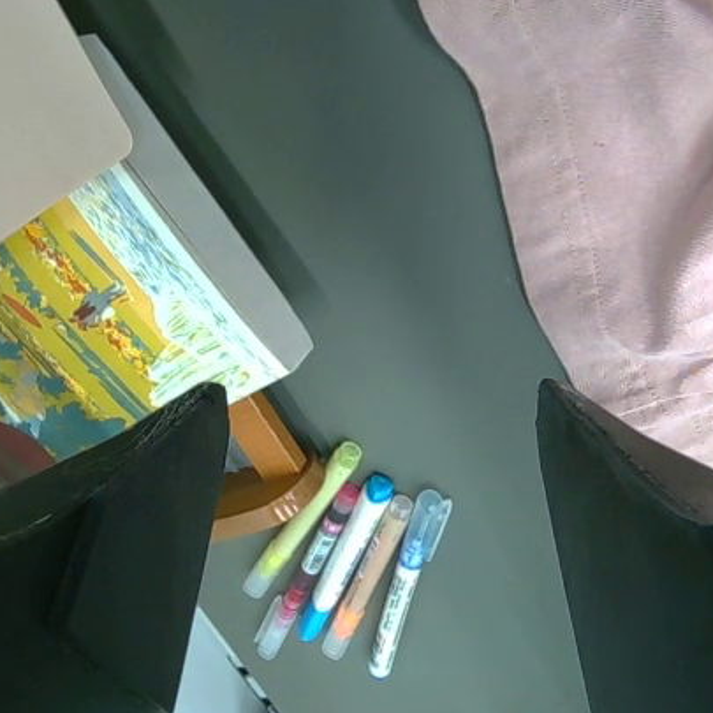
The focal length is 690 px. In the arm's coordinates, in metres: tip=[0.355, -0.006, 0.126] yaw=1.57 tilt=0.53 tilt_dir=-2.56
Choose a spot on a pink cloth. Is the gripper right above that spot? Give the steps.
Pink cloth: pixel (696, 62)
Where the gripper would land: (478, 239)
Offset right in the image: about 0.059 m
Offset up in the image: about 0.063 m
Image right, in the arm's axes = (cos(yaw), sin(yaw)) = (cos(1.57), sin(1.57)) = (0.001, 1.000)
Image up, in the arm's axes = (-sin(yaw), cos(yaw)) = (-1.000, 0.001)
Move = offset right * image right + offset up * image up = 0.059 * (0.001, 1.000) + 0.063 * (-1.000, 0.001) = (-0.063, 0.059) m
Goal = tip + move = (0.355, -0.006) + (-0.063, 0.059) = (0.292, 0.053) m
Length of the move = sqrt((-0.063)^2 + 0.059^2) = 0.086 m
Lined up (within 0.02 m)? 0.086 >= 0.02, so no
